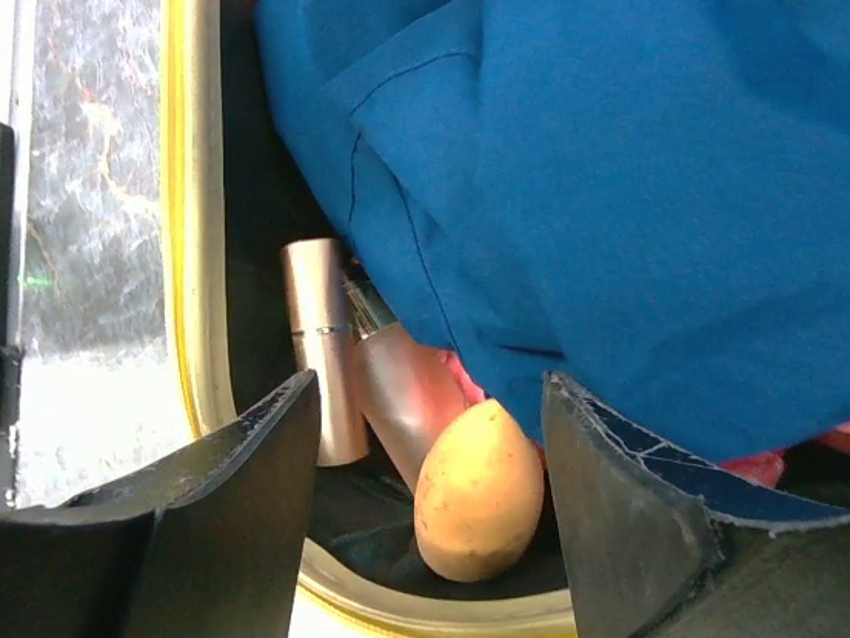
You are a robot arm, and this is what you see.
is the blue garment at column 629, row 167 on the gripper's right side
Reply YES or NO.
YES
